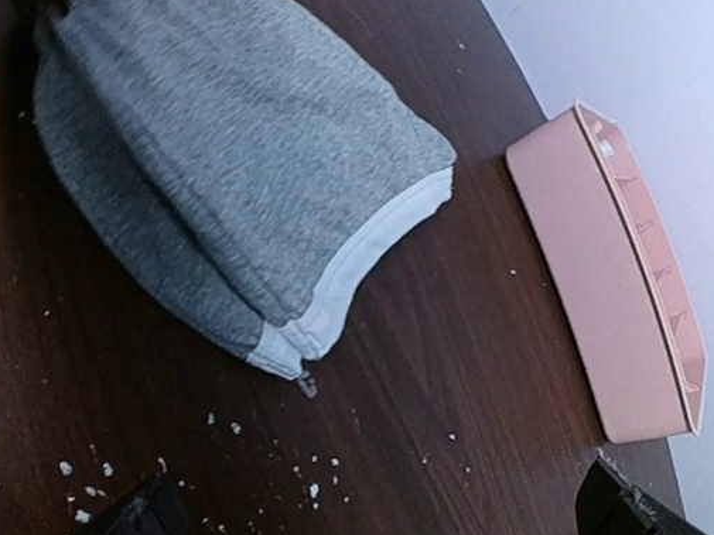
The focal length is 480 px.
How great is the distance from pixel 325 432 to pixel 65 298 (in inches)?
4.31

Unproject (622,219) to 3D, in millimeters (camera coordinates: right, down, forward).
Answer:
(202, -36, 326)

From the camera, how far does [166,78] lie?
171 millimetres

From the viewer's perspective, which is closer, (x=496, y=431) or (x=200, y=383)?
(x=200, y=383)

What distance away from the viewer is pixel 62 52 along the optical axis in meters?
0.134

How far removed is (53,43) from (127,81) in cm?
3.3

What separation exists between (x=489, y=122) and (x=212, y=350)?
0.348 meters

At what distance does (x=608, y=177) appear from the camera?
0.327 meters

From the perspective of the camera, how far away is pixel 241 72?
0.202m

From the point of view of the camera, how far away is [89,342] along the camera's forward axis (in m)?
0.134

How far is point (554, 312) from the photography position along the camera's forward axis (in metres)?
0.372

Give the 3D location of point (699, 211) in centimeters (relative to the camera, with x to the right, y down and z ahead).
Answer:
(41.2, -6.6, 47.3)

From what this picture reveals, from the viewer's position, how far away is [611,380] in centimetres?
35.3

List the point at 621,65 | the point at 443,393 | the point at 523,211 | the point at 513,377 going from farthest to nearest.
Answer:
the point at 621,65 > the point at 523,211 > the point at 513,377 > the point at 443,393

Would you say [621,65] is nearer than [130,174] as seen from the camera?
No

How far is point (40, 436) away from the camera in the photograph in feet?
0.368

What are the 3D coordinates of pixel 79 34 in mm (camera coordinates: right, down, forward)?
(-101, -83, 139)

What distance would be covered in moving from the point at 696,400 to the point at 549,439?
20.6 cm

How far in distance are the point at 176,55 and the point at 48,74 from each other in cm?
5.9

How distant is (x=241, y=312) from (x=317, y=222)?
0.189 feet

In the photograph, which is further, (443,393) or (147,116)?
(443,393)

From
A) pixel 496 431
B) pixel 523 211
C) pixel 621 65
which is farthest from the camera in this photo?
pixel 621 65

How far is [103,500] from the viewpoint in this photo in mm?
118
